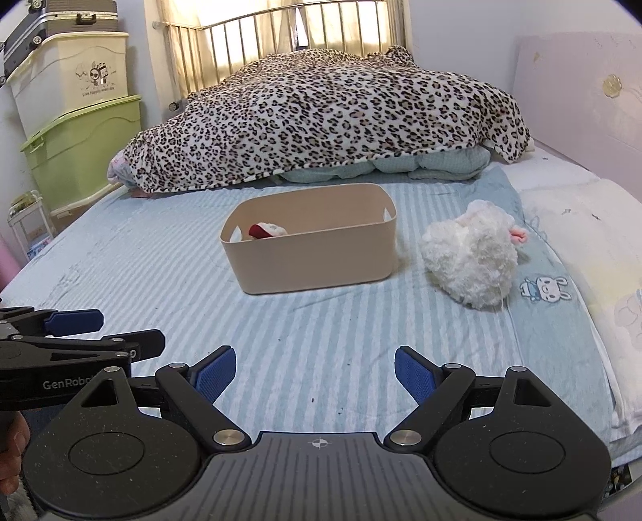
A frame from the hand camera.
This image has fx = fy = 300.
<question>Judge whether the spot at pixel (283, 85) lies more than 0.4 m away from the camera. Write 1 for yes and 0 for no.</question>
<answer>1</answer>
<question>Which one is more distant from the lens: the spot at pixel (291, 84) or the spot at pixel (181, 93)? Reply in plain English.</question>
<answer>Comparing the spot at pixel (181, 93) and the spot at pixel (291, 84), the more distant object is the spot at pixel (181, 93).</answer>
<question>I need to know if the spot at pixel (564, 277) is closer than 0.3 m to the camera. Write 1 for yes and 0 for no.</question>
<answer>0</answer>
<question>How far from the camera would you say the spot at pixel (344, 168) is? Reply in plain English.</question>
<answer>The camera sees the spot at pixel (344, 168) at a depth of 0.92 m.</answer>
